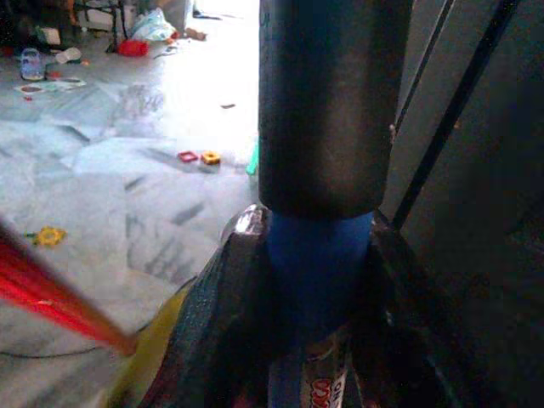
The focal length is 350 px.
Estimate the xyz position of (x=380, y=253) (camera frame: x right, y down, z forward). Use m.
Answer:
(0.021, 0.011, 0.068)

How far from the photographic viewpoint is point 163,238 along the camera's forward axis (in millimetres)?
1124

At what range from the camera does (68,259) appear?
99.8 cm

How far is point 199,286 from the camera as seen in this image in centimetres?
6.5

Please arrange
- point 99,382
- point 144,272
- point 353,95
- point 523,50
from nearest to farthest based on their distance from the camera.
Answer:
1. point 353,95
2. point 523,50
3. point 99,382
4. point 144,272

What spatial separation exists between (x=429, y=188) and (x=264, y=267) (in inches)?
17.44

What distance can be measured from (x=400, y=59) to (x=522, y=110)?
0.393m

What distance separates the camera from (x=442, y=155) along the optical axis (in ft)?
1.402

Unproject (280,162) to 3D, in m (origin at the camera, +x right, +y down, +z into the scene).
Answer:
(0.002, -0.006, 0.061)

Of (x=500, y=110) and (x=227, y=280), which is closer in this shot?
(x=227, y=280)

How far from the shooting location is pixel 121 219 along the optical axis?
1.162 meters

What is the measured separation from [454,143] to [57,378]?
89.5cm

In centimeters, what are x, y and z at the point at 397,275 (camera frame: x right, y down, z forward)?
(2.3, 1.4, 6.3)

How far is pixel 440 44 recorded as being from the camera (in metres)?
0.359

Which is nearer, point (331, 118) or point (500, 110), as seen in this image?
point (331, 118)

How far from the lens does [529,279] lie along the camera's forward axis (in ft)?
1.423

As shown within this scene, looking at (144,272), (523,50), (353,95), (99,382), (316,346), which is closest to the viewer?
(353,95)

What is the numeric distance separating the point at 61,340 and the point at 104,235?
34.8cm

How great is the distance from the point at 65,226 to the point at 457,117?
3.703 ft

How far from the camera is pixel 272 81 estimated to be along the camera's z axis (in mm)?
60

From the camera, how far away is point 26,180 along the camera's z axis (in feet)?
4.059

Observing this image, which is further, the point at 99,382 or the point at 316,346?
the point at 99,382

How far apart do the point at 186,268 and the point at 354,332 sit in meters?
1.017
